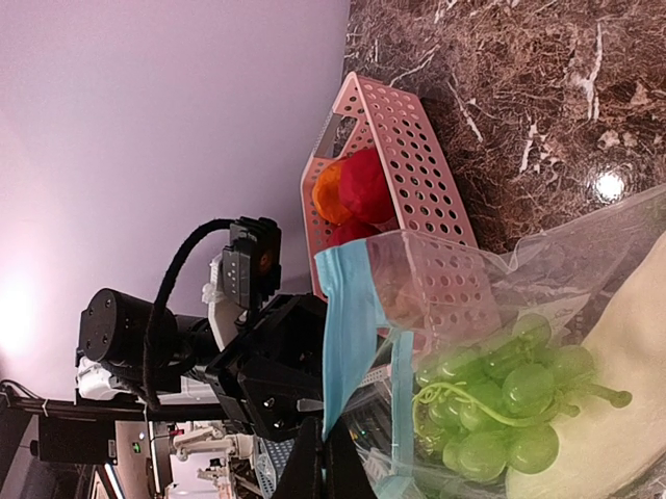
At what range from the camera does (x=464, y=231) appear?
28.4cm

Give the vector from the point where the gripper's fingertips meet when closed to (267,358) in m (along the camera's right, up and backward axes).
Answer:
(-0.037, -0.018, -0.129)

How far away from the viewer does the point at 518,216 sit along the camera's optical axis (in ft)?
0.801

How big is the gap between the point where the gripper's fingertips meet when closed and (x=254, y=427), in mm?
155

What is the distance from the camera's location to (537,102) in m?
0.218

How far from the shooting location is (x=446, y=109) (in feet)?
1.058

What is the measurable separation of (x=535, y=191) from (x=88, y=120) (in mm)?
668

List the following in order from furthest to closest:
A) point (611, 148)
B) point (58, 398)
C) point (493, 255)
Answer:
1. point (58, 398)
2. point (493, 255)
3. point (611, 148)

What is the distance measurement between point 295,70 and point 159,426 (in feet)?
3.319

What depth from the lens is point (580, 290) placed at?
0.619ft

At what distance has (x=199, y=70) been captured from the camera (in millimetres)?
554

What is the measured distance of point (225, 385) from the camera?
0.210m

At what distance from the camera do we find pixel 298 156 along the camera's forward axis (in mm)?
650

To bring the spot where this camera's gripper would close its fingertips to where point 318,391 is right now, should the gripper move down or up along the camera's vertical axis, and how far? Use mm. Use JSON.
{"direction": "down", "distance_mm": 32}

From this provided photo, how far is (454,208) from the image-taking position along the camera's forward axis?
11.46 inches

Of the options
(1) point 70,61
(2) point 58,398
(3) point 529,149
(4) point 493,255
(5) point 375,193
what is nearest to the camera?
(3) point 529,149

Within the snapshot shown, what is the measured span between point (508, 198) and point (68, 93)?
690 millimetres

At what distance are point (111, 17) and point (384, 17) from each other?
479 millimetres

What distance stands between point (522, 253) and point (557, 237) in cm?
3.2

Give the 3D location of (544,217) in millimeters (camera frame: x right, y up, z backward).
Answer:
(157, 23, -220)

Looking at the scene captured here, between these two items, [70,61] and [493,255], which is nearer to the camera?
[493,255]

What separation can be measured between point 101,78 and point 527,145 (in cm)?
65.1

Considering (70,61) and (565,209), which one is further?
(70,61)

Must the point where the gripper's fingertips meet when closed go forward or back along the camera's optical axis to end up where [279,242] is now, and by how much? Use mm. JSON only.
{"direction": "forward", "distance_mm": 130}

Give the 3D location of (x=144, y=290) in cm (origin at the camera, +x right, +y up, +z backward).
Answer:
(-34.9, -7.8, -63.2)

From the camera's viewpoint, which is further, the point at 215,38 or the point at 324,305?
the point at 215,38

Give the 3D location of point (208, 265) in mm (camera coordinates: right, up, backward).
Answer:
(-221, -30, -662)
